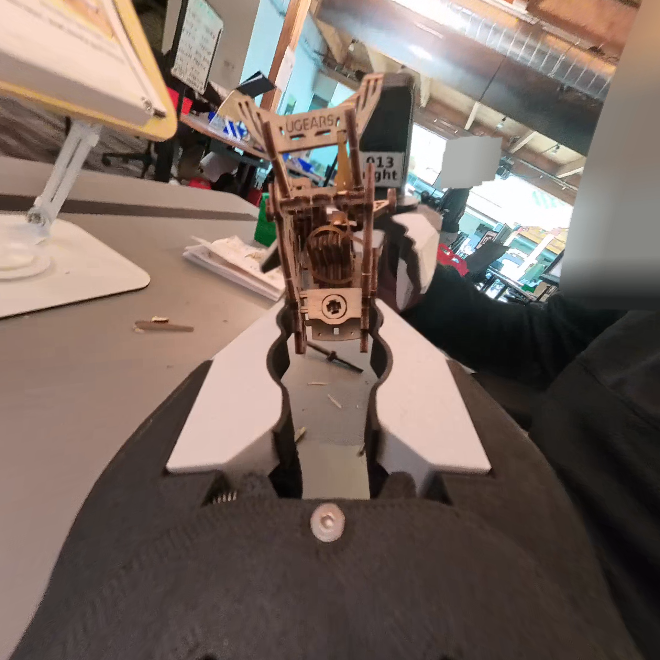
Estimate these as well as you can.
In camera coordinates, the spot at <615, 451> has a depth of 22.0 centimetres.
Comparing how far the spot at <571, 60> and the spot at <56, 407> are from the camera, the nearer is the spot at <56, 407>.
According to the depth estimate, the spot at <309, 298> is 13.9 centimetres from the camera.
